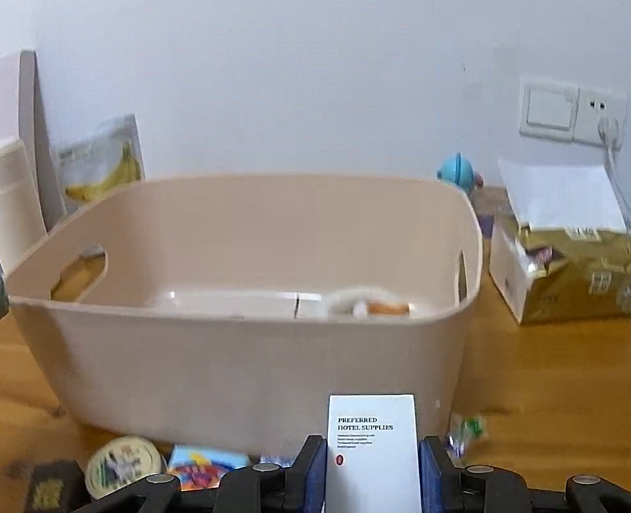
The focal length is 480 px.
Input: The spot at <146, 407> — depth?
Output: 262 mm
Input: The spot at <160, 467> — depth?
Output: 253 mm
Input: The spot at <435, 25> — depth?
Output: 619 mm
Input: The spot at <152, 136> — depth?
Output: 750 mm
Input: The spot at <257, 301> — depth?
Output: 431 mm
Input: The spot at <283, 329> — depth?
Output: 208 mm
